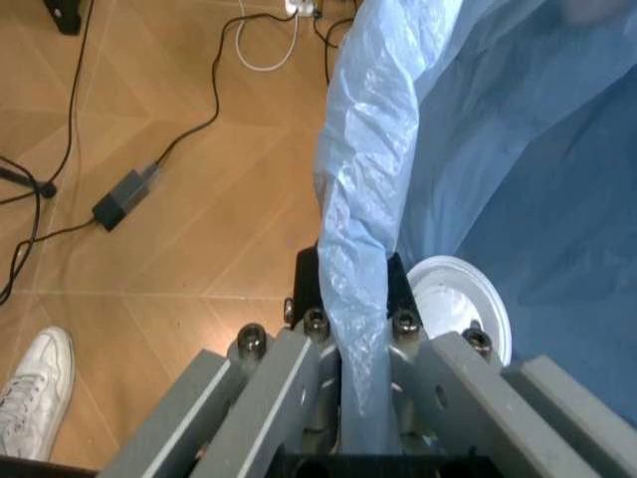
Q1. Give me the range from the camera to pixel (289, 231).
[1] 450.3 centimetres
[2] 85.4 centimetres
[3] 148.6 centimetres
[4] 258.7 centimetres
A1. 2

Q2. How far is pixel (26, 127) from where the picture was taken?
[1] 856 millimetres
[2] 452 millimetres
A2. 1

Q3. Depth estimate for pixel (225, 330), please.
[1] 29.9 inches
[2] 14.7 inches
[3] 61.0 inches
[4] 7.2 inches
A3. 1

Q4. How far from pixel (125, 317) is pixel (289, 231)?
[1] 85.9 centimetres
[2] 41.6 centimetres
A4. 2

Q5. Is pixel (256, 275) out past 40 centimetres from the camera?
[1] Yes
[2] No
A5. 1

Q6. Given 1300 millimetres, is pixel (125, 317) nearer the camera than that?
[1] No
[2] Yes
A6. 2

